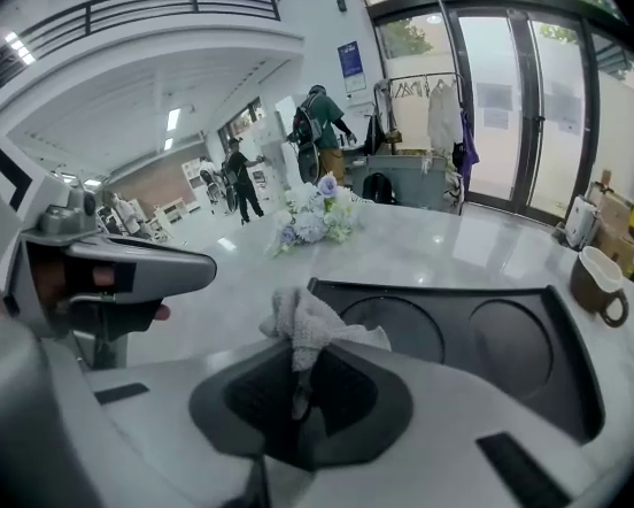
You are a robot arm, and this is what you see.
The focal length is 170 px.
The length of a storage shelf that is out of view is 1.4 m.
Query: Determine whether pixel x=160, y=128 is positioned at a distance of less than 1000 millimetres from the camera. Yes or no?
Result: No
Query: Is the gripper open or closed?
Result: The gripper appears to be closed on the cloth.
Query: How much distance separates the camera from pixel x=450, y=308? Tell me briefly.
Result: Roughly 121 millimetres.
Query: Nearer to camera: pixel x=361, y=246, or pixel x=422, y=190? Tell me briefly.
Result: Pixel x=361, y=246 is nearer the lens.
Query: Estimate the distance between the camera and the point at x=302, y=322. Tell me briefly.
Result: 94 millimetres, roughly.
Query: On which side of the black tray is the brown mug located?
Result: To the right of the tray.
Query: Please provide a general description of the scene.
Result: The view shows a glossy, light-coloured tabletop holding a black tray, a brown mug and a bunch of pale flowers, with gripper hardware in the foreground. Beyond the table, two people stand in a bright indoor space. A clothes rack and glass doors are visible towards the right.
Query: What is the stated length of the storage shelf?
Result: The stated length of the storage shelf is 1.4 m.
